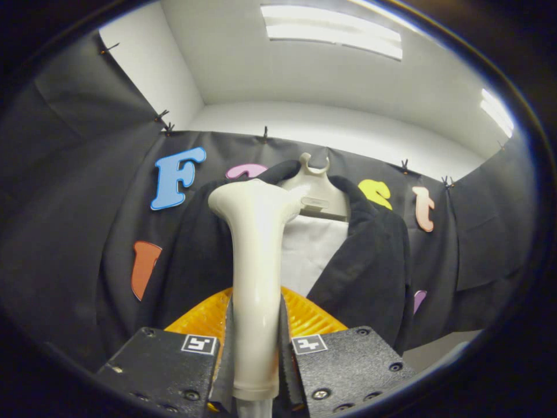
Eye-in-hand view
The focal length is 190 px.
Question: Estimate the camera's range to the point at <333, 152>. Reply in plain English.
Answer: Looks like 35.6 in.

Question: In this picture, how far from the camera is the garment steamer located at <254, 273>? Reply in plain English.
Answer: Looks like 4.5 in.

Question: Can you tell how far the black jacket located at <370, 261> is from the camera? Reply in plain English.
Answer: It's about 8.5 in away.

Question: Quick one: depth of the point at <197, 127>? Reply in plain English.
Answer: That's 66.6 in.

